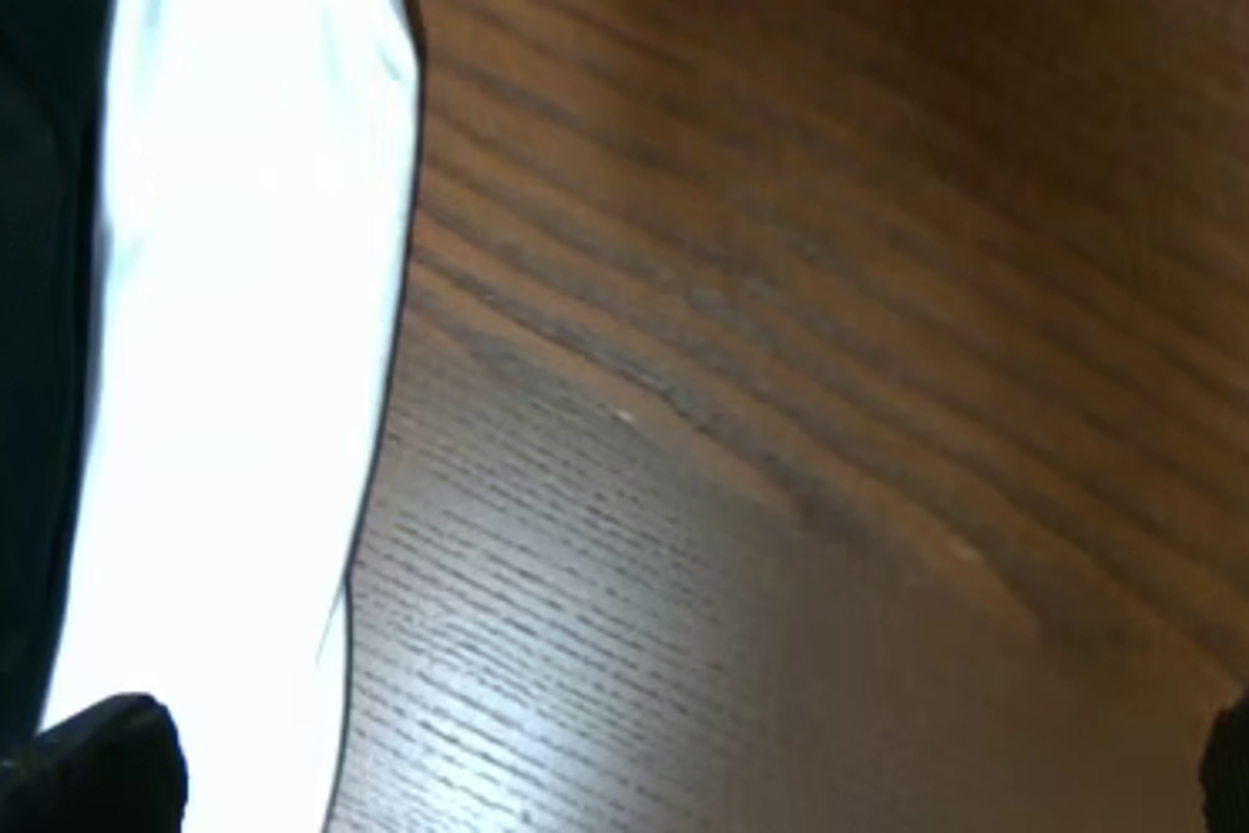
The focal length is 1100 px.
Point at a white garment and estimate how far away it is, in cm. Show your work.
Pixel: (263, 55)
Opposite edges: (99, 348), (383, 375)
Size in pixels = sqrt((383 - 99)^2 + (375 - 348)^2) = 285 px
True size ≈ 5.8 cm
Depth = focal length * true size / size in pixels = 1100 * 5.8 / 285 = 22.4 cm
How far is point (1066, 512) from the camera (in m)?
0.238
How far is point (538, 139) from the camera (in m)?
0.228
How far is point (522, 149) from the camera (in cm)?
22.8
